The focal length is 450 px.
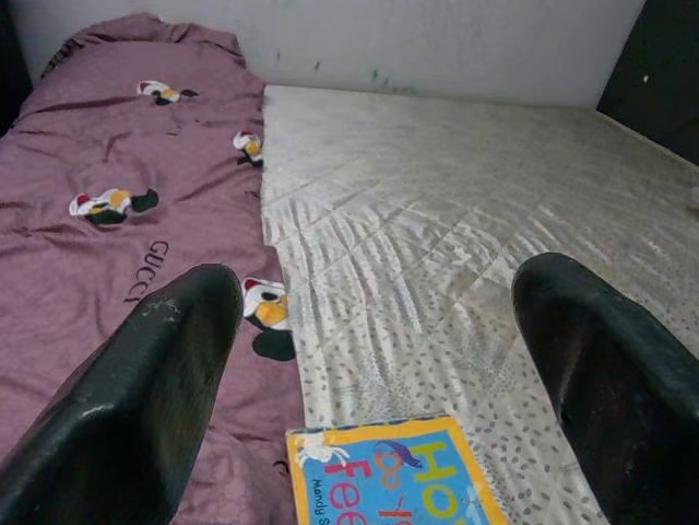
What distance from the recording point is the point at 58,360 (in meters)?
0.45

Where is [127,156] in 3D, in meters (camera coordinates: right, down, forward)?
(-0.409, -0.190, 0.805)

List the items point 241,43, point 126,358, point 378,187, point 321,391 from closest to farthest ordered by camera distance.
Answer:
point 126,358 < point 321,391 < point 378,187 < point 241,43

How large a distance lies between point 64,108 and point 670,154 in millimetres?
1603

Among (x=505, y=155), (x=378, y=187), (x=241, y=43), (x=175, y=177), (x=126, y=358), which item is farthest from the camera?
(x=241, y=43)

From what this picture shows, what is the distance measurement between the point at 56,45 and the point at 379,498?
1.37m

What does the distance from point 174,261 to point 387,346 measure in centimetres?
29.8

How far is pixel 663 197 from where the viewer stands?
107.3cm

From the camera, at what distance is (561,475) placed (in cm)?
44.9

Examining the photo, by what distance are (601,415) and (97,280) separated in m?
0.60

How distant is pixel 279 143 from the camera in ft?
3.29

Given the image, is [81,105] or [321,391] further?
[81,105]

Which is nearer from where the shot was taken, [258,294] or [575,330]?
[575,330]

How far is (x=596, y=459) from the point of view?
7.4 centimetres

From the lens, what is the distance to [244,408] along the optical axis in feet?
1.43

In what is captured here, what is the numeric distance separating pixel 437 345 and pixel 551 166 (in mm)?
767

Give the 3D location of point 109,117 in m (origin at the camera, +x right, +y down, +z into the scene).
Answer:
(-0.503, -0.299, 0.919)

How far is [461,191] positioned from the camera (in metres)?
0.93

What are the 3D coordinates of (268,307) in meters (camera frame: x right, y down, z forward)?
(-0.106, 0.057, 0.558)

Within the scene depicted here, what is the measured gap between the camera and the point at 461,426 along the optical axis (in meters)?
0.48

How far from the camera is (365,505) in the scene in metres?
0.39

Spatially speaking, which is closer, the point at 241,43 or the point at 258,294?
the point at 258,294

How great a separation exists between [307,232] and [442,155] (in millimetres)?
494
